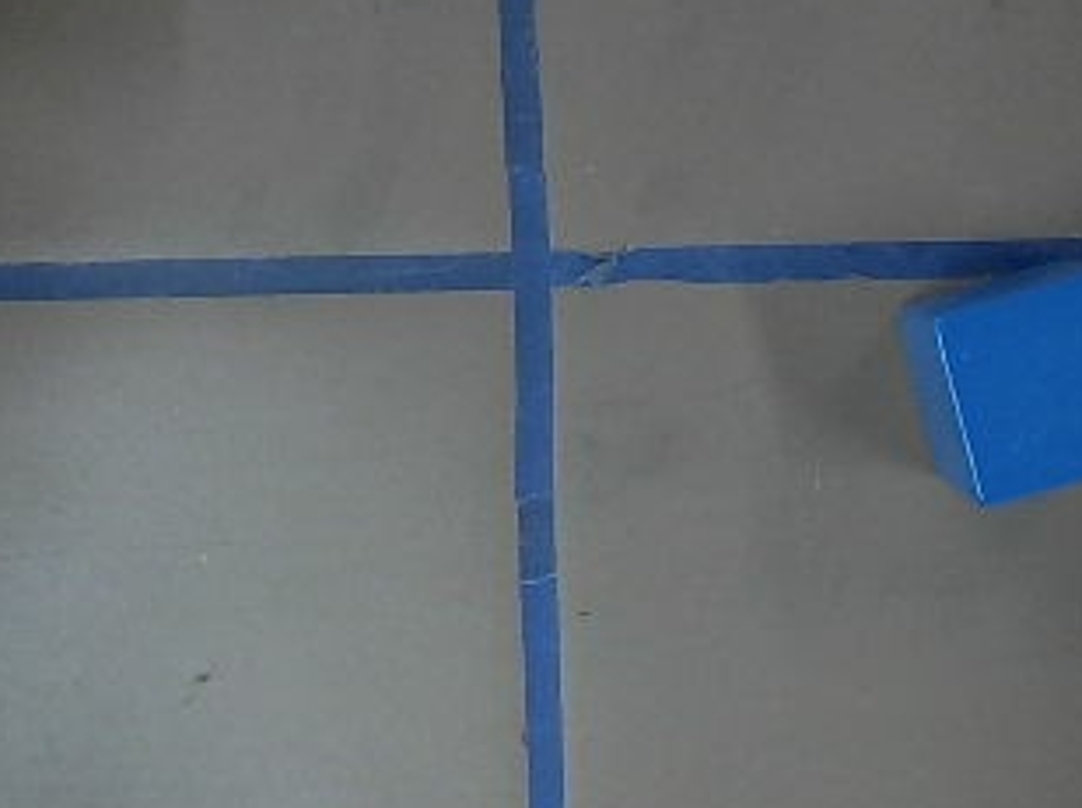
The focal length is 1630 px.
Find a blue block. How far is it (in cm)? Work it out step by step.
Location: (1031, 369)
Endpoints: (1010, 280), (1060, 484)
Apparent size = sqrt((1060 - 1010)^2 + (484 - 280)^2) = 210 px
True size ≈ 5.1 cm
Depth = focal length * true size / apparent size = 1630 * 5.1 / 210 = 39.6 cm
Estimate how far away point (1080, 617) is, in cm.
45.7
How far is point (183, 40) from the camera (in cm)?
42.2
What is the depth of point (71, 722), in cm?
45.2
